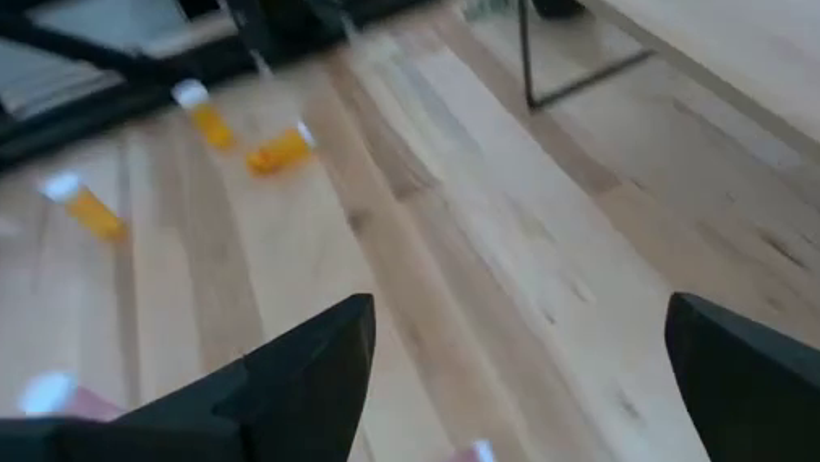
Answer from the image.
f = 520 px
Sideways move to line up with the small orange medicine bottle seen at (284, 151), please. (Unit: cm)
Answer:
18.8 cm to the left
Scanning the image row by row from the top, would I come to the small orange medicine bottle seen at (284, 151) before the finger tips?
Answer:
yes
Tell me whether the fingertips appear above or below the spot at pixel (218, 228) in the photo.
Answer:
below
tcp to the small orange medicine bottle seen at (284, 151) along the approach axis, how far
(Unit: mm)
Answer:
386 mm
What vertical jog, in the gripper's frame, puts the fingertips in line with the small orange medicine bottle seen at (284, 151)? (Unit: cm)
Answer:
5.0 cm down
